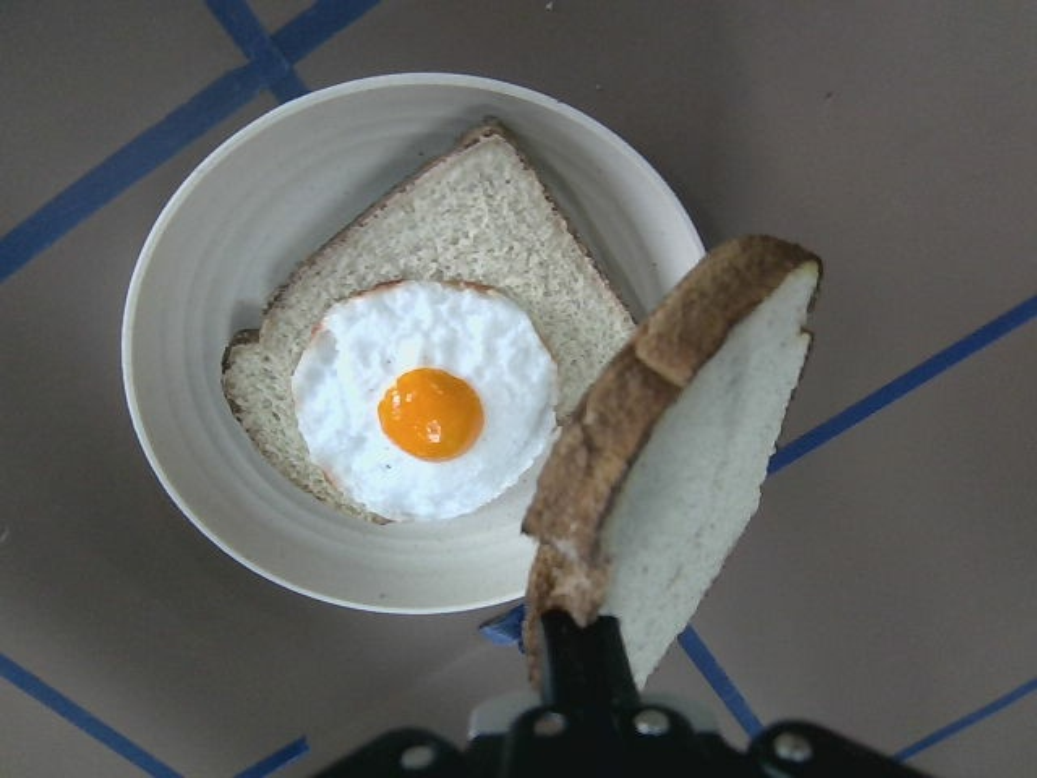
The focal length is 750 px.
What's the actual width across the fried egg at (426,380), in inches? About 3.5 inches.
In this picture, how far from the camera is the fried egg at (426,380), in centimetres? About 24.7 centimetres.
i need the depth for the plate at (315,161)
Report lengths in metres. About 0.228 metres.
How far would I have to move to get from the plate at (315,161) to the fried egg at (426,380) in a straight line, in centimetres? About 7.6 centimetres.
